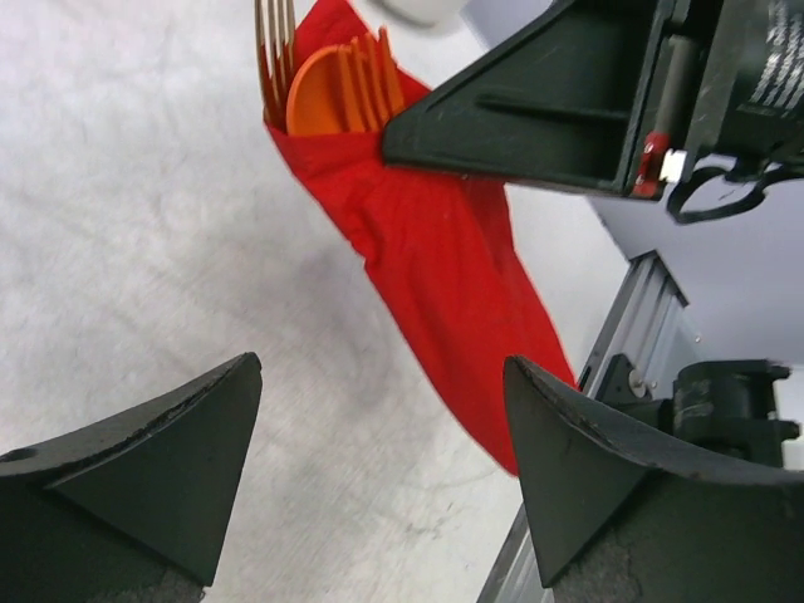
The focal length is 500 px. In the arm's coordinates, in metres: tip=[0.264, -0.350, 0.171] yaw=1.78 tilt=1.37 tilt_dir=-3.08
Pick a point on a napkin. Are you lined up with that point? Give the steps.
Napkin: pixel (431, 235)
Where the gripper would land if lowered vertically: (216, 434)
Error right in the picture ≈ 0.018 m
Error up in the picture ≈ 0.052 m
Picture right, in the arm's axes = (cos(yaw), sin(yaw)) = (cos(1.78), sin(1.78)) = (-0.208, 0.978)
Picture up, in the arm's axes = (-sin(yaw), cos(yaw)) = (-0.978, -0.208)
Move = error right × picture right + error up × picture up = 0.018 × (-0.208, 0.978) + 0.052 × (-0.978, -0.208) = (-0.055, 0.007) m
New position = tip + move = (0.264, -0.350) + (-0.055, 0.007) = (0.209, -0.343) m
Distance to move = √((-0.055)² + 0.007²) = 0.055 m
Lined up (within 0.02 m)? 0.055 ≥ 0.02, so no
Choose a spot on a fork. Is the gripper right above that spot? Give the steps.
Fork: pixel (274, 49)
Where the gripper would land if lowered vertically: (216, 434)
Error right in the picture ≈ -0.053 m (as if seen from straight overhead; perspective puts the point's pixel right of the landing spot)
Error up in the picture ≈ 0.085 m
Picture right, in the arm's axes = (cos(yaw), sin(yaw)) = (cos(1.78), sin(1.78)) = (-0.208, 0.978)
Picture up, in the arm's axes = (-sin(yaw), cos(yaw)) = (-0.978, -0.208)
Move = error right × picture right + error up × picture up = -0.053 × (-0.208, 0.978) + 0.085 × (-0.978, -0.208) = (-0.072, -0.070) m
New position = tip + move = (0.264, -0.350) + (-0.072, -0.070) = (0.192, -0.420) m
Distance to move = √((-0.072)² + (-0.070)²) = 0.100 m
Lined up (within 0.02 m)? 0.100 ≥ 0.02, so no
